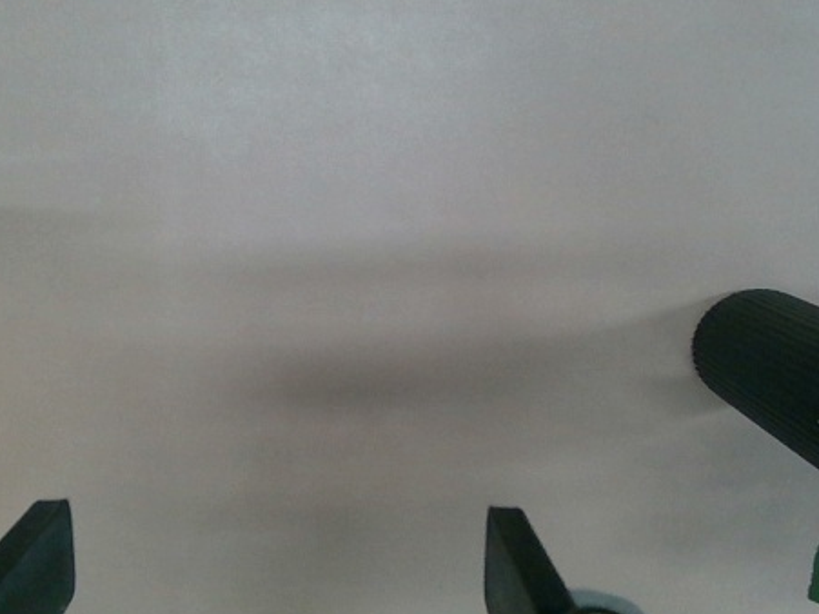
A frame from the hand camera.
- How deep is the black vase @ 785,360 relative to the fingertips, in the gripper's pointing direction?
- 26.1cm
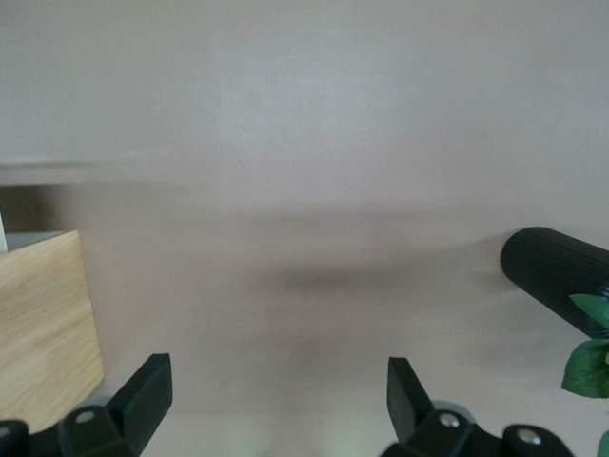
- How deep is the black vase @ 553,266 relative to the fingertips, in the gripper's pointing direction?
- 25.2cm
